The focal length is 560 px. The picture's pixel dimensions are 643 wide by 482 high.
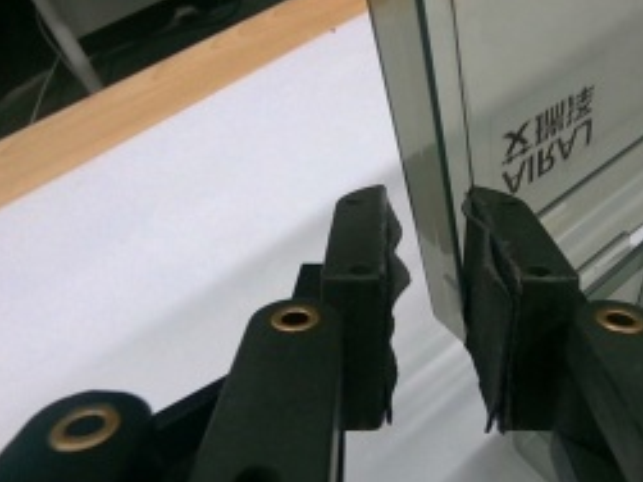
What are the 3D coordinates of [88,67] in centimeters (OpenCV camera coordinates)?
(-56.8, -42.5, 146.1)

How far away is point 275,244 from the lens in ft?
0.661

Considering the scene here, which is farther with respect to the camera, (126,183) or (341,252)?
(126,183)

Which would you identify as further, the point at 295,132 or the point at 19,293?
the point at 295,132

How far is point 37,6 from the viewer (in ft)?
4.409

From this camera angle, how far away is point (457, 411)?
0.467 ft

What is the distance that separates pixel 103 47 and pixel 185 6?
0.327 meters

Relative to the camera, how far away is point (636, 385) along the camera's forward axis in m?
0.059

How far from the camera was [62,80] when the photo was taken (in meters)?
1.687

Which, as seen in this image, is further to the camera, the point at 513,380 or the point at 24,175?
the point at 24,175

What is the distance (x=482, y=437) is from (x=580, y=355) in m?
0.075

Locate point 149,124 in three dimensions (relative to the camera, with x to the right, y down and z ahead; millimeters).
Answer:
(-91, -62, 314)

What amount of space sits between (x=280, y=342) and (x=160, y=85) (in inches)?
11.91

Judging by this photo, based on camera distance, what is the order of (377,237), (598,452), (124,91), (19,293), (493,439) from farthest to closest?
(124,91) > (19,293) > (493,439) > (377,237) > (598,452)

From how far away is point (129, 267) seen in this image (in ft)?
0.691

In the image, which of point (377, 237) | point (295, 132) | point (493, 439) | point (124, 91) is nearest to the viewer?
point (377, 237)

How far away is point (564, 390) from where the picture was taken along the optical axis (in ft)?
0.259

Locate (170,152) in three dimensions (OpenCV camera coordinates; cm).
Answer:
(-6.5, -3.9, 25.6)

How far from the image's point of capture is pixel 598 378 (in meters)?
0.064

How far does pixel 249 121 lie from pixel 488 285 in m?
0.187

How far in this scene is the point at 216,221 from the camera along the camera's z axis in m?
0.217

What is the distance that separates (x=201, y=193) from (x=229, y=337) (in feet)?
0.245

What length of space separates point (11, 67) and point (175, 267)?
1.684 m
